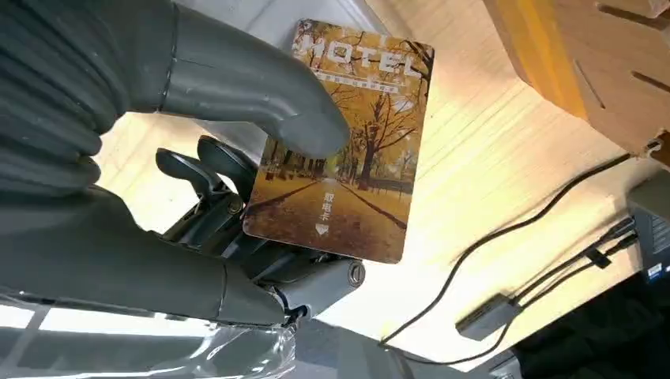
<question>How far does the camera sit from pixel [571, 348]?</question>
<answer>approx. 66.7 cm</answer>
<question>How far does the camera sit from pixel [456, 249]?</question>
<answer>approx. 34.7 cm</answer>
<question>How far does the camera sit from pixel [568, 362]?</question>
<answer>approx. 66.2 cm</answer>
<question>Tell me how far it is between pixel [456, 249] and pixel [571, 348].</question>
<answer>approx. 53.2 cm</answer>
